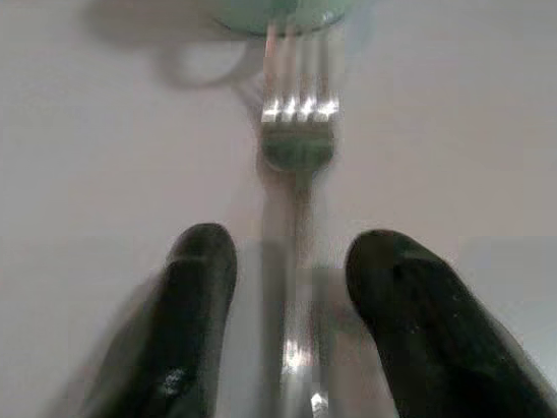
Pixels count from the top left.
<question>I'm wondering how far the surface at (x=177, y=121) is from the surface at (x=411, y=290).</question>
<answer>4.3 in.</answer>
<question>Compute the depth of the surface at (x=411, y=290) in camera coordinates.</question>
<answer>2.9 in.</answer>
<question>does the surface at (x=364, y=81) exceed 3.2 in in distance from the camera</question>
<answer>Yep.</answer>
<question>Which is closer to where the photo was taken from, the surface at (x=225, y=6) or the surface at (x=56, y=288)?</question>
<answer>The surface at (x=56, y=288).</answer>
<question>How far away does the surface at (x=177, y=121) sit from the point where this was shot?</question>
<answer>6.0 in.</answer>
